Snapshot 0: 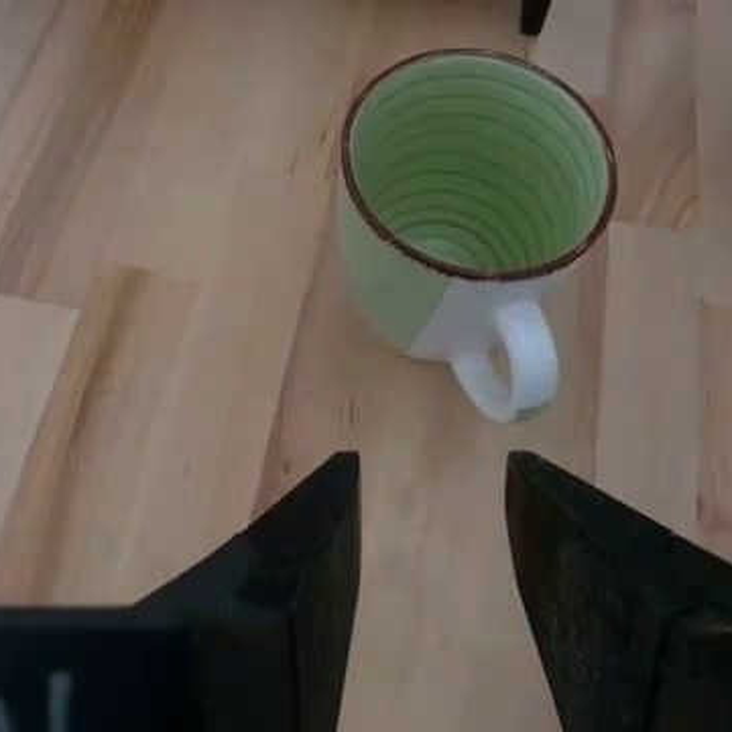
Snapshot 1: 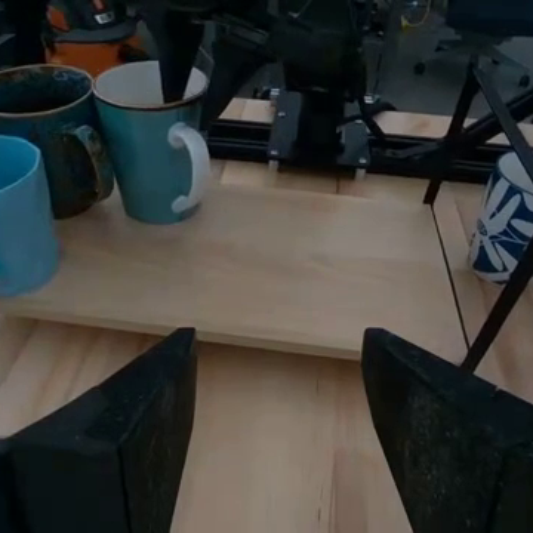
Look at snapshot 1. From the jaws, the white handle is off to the left as seen in the photo.
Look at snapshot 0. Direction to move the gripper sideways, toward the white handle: right.
